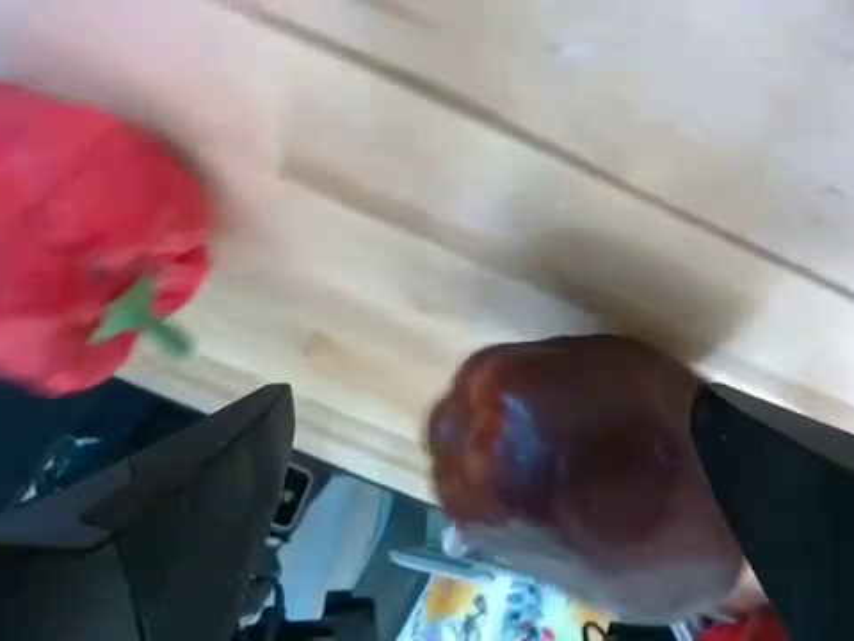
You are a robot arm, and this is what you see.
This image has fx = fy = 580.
Q: Robot, how far up or down in your own frame do you need to shift to line up with the red pepper at [50, 210]?
A: 4 centimetres up
Q: What's the range from the camera to the red pepper at [50, 210]?
A: 12 centimetres
Q: I need to line up with the red pepper at [50, 210]. How far sideways?
A: 10 centimetres left
